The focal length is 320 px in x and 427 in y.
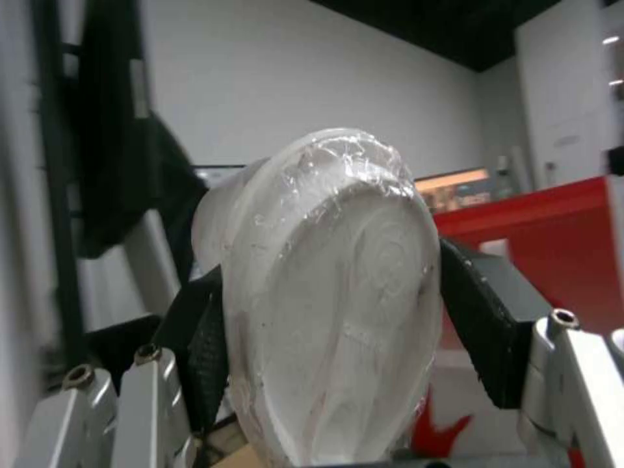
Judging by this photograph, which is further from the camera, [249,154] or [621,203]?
[249,154]

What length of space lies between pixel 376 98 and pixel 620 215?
3962 mm

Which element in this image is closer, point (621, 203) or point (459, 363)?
point (621, 203)

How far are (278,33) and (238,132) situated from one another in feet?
3.217

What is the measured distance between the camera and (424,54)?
462.1 cm

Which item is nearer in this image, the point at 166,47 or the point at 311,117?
the point at 166,47

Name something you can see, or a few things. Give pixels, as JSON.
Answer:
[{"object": "cup", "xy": [338, 293]}]

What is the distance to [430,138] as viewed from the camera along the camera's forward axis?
179.06 inches

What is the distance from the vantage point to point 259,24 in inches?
120.49

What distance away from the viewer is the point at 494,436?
38.4 cm

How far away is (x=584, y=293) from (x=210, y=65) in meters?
2.914

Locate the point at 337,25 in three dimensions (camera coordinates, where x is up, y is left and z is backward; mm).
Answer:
(1871, -316, -3715)

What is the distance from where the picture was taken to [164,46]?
249.5cm

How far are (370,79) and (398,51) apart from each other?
0.714 m

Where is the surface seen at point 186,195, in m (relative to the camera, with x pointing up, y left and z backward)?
(0.122, 0.489, -1.247)

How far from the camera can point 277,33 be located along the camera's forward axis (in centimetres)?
319.0

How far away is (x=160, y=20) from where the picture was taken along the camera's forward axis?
2.498 meters

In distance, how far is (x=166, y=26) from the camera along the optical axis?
2.519 meters
